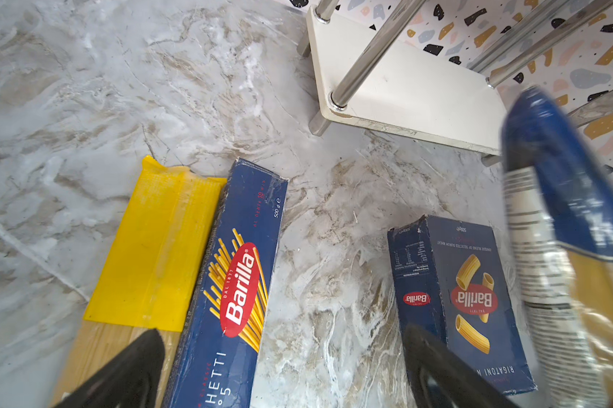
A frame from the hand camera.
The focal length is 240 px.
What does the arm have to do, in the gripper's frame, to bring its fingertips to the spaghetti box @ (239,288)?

Left 4.5 centimetres, then down 8.8 centimetres, then forward 11.3 centimetres.

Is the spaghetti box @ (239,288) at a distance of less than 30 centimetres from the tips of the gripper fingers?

Yes.

